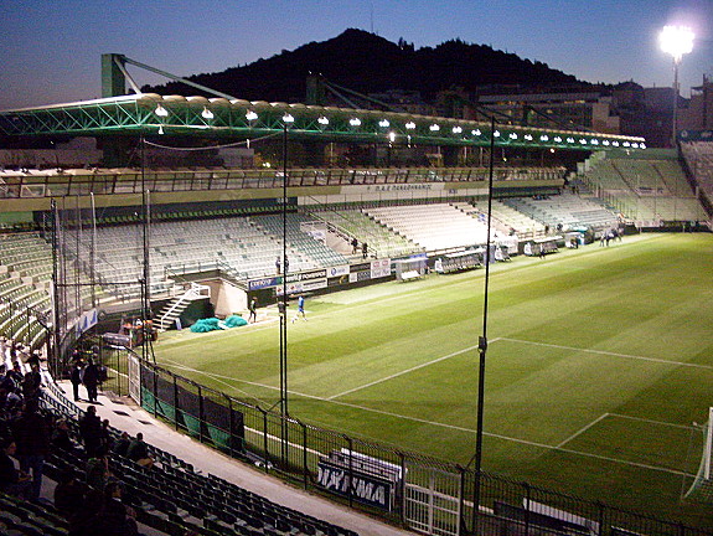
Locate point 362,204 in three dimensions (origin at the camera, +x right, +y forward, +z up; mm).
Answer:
(478, 59912, 4913)

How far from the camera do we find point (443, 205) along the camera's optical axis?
68.2 m

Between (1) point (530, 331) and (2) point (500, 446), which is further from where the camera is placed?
(1) point (530, 331)

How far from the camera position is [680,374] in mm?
26184

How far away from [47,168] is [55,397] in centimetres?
2951

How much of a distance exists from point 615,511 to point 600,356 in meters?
14.1

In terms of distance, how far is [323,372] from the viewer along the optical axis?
88.2 ft

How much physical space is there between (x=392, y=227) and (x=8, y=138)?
88.5 feet

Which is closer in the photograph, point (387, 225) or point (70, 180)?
point (70, 180)

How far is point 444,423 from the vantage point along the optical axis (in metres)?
21.3

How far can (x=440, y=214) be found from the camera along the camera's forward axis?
65.3m

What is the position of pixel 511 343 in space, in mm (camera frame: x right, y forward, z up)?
(6217, 31195, -3009)

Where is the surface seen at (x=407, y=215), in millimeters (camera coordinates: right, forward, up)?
(4028, 61673, 4176)

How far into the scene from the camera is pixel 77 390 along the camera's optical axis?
68.8 feet

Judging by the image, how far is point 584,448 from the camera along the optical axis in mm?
19321

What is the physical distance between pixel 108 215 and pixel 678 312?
29.2m

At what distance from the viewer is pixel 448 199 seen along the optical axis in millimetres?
70090

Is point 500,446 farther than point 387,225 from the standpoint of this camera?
No

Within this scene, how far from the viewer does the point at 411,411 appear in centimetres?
2245

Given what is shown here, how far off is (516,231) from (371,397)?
46.7 meters

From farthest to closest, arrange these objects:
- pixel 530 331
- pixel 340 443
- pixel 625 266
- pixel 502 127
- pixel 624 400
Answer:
pixel 502 127, pixel 625 266, pixel 530 331, pixel 624 400, pixel 340 443

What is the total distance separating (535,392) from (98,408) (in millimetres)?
12855

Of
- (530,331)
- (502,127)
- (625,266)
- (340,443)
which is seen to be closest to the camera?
(340,443)
